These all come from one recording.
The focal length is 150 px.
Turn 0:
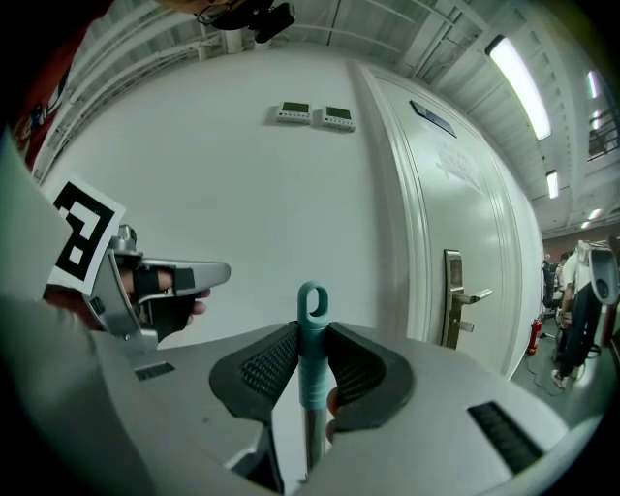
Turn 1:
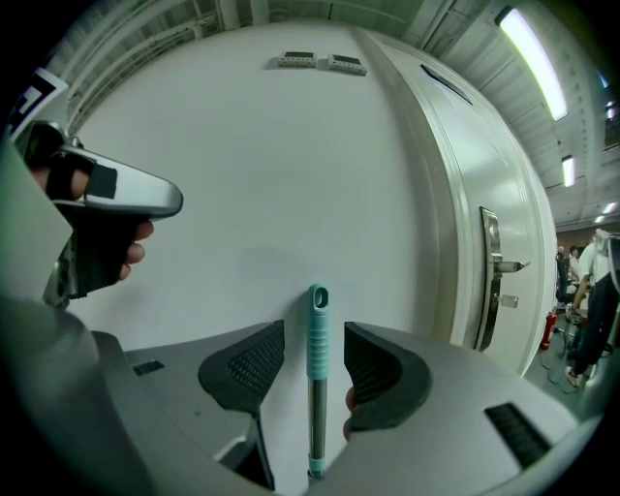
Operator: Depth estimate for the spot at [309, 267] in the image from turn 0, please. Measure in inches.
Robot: 9.9 in
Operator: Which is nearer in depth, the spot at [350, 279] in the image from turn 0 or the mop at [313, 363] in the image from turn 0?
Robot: the mop at [313, 363] in the image from turn 0
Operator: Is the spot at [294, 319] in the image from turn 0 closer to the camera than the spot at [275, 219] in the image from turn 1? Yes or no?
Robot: no
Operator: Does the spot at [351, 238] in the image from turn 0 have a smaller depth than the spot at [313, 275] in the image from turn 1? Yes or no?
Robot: no
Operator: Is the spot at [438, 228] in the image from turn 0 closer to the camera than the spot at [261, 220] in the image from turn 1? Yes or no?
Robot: no
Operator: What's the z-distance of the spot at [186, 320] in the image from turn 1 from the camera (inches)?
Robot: 5.6 in
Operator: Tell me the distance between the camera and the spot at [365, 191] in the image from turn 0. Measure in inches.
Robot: 11.7 in
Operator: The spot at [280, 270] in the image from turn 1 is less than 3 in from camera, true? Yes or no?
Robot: no
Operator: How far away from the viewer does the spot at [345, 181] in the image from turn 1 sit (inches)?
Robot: 6.9 in
